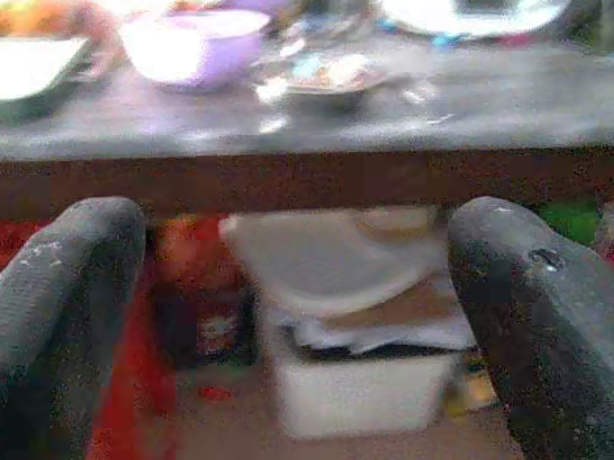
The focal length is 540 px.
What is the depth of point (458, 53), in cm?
76.4
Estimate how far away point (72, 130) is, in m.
0.451
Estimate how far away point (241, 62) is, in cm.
53.8
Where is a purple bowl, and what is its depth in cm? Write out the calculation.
Location: (185, 50)
Edges: (126, 50), (261, 50)
Span in pixels = 261 - 126 = 135 px
Physical span ≈ 13.9 cm
Distance = focal length · physical span / span in pixels = 540 · 13.9 / 135 = 55.6 cm
